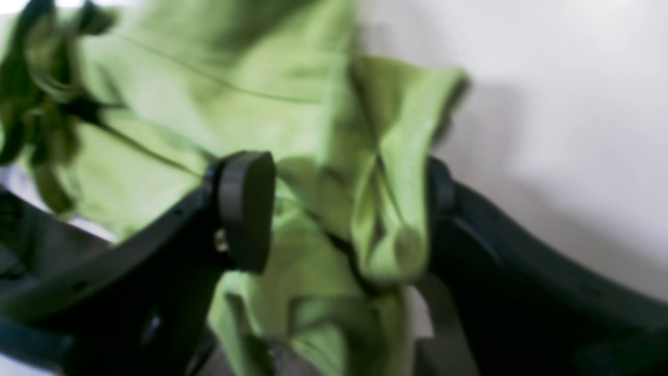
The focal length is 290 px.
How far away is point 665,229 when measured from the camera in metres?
0.099

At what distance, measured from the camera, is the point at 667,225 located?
98mm

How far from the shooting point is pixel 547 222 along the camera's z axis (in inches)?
4.44

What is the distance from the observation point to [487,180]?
12.0cm
